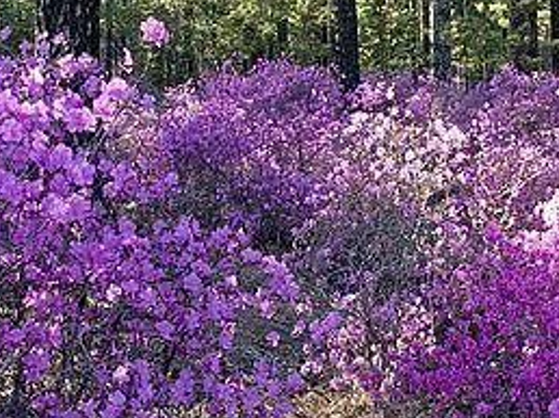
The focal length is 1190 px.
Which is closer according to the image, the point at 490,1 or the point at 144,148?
the point at 144,148

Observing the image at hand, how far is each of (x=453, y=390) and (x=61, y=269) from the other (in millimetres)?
2172

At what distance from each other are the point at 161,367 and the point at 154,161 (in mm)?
6486

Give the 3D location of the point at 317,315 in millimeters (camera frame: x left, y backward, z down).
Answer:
(-229, -7120, 639)

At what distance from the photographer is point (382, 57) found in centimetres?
4170

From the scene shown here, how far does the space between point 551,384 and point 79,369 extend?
2.08 m

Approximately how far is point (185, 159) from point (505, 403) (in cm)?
574

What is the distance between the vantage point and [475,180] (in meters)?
8.02

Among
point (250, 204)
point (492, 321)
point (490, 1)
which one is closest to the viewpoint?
point (492, 321)

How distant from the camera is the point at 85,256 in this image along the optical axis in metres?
3.31

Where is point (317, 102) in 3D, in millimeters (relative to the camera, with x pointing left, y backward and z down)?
(-480, -14993, -1329)

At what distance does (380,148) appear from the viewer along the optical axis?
8.62m

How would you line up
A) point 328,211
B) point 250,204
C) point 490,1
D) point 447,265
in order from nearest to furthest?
point 447,265 < point 328,211 < point 250,204 < point 490,1

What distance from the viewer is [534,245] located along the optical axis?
5.49 metres

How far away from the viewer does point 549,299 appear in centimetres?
492

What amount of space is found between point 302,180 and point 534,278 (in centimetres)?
451

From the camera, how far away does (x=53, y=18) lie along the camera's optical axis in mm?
9124

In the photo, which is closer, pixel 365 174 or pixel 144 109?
pixel 365 174

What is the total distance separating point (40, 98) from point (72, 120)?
0.29 m

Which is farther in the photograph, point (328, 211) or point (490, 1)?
point (490, 1)

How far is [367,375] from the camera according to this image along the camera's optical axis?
18.4 feet

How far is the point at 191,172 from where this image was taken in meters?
10.1

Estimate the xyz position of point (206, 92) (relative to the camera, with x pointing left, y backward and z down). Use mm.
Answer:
(999, -16564, -1612)
